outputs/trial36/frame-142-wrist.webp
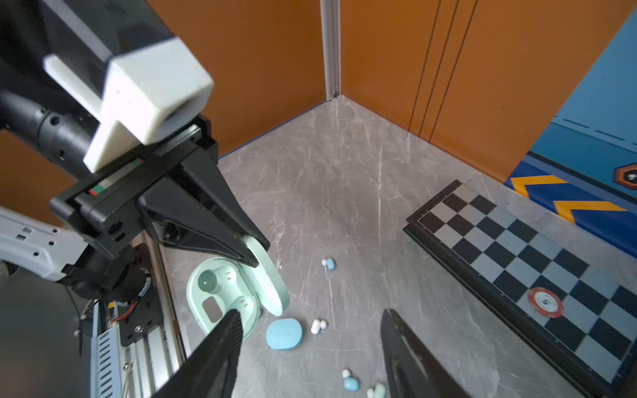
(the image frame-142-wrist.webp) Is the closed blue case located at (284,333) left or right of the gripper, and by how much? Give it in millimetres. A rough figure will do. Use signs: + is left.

+41

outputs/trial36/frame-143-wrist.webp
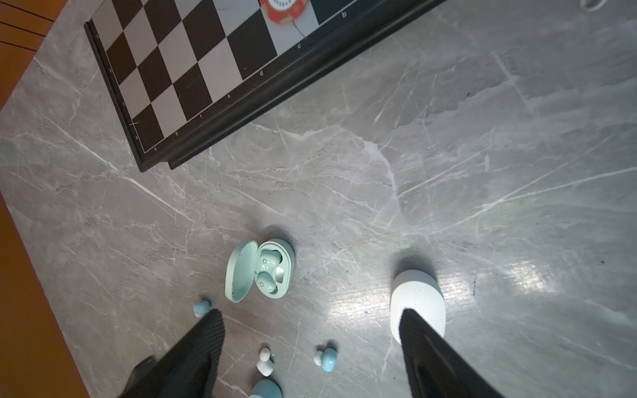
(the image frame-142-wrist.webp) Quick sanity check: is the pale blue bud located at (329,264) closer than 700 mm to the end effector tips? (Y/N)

Y

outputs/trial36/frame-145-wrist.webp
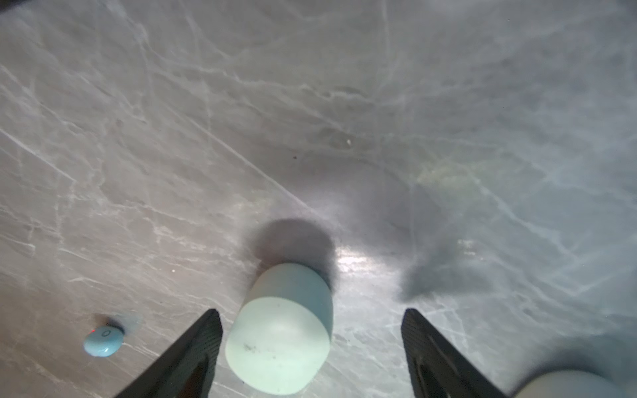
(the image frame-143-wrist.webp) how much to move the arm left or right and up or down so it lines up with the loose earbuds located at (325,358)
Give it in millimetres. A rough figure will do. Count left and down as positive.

-16, +159

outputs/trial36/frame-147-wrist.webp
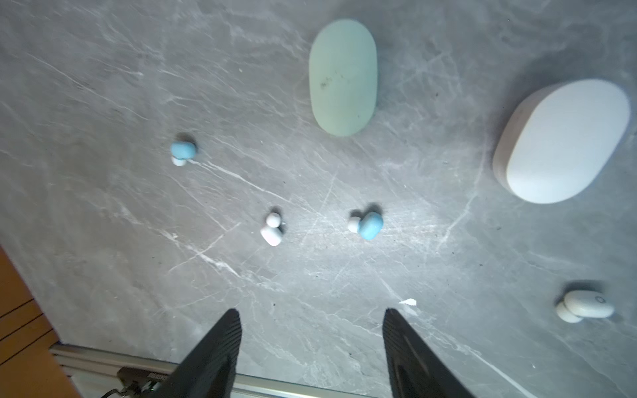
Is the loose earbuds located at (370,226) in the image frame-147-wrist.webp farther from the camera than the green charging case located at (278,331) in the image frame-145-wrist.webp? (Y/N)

Y

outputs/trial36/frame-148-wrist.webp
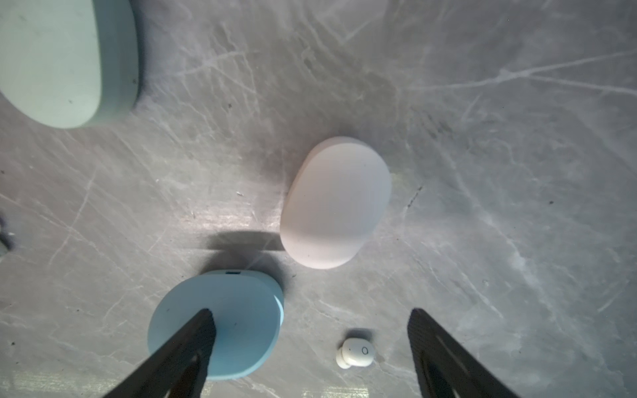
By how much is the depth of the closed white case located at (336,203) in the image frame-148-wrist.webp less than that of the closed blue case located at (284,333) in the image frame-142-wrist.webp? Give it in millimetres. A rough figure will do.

267

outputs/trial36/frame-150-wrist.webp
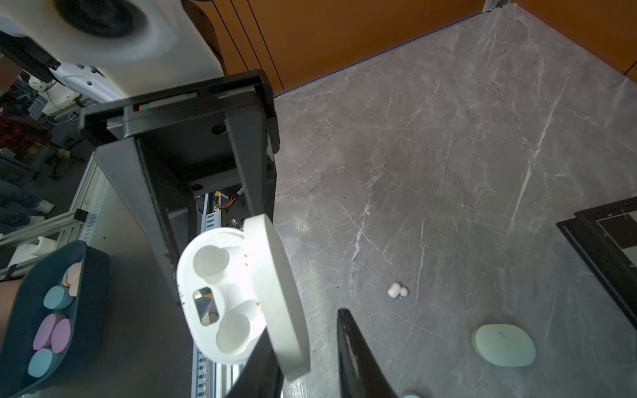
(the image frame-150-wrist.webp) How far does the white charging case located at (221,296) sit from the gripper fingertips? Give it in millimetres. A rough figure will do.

37

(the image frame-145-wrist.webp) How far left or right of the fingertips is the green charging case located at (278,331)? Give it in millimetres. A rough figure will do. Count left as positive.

+12

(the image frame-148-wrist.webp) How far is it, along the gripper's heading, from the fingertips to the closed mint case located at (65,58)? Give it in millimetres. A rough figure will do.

26

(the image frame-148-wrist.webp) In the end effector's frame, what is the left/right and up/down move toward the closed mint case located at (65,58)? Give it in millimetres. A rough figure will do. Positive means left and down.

+82, -92

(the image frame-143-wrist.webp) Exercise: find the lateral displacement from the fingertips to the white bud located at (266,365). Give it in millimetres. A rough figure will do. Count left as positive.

+51

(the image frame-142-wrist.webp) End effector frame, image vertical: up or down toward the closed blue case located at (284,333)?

down

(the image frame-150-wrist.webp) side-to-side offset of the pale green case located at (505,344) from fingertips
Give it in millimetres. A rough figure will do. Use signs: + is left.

-232

